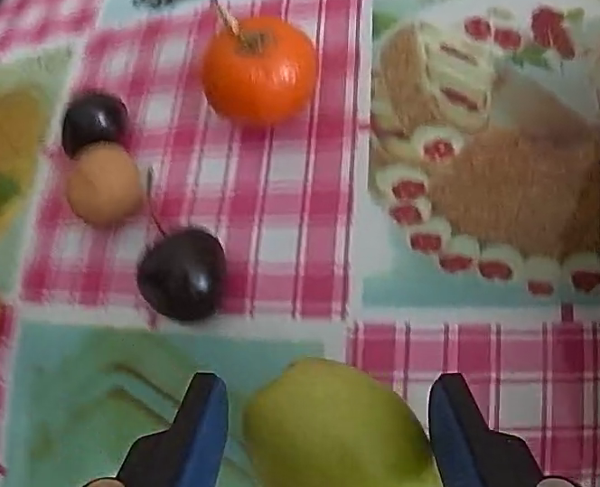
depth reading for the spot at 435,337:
146 millimeters
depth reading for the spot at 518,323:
141 millimeters
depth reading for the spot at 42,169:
206 millimeters
